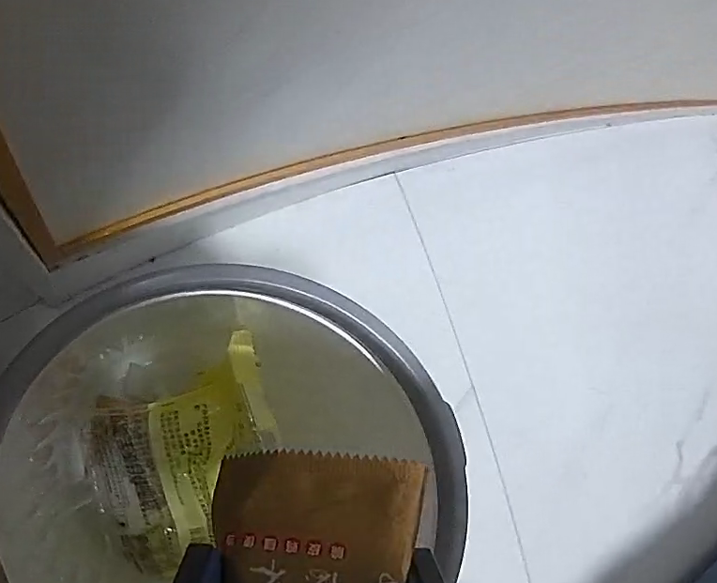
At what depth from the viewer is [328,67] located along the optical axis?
20.9 centimetres

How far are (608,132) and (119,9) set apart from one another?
610mm

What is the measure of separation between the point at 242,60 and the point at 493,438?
431 mm

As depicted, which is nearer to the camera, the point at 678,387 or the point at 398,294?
the point at 398,294

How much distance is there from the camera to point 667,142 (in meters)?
0.656

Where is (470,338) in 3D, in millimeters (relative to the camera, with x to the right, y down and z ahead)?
(101, 40, 515)

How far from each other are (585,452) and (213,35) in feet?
1.779

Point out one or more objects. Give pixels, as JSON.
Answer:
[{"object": "yellow printed packet", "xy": [204, 441]}, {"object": "round grey waste bin", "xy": [422, 389]}]

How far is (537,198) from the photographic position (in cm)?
55.5

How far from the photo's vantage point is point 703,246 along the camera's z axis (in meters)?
0.668

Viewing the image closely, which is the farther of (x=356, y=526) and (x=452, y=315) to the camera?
(x=452, y=315)

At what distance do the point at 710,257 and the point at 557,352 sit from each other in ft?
1.060

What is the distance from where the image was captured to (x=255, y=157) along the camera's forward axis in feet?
0.967

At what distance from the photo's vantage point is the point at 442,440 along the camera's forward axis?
23.2 centimetres

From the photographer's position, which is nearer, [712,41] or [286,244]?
[712,41]

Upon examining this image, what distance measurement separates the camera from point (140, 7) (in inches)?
4.52

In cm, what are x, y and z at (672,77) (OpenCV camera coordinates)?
(25.3, -18.7, 40.0)

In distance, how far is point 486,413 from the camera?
514mm
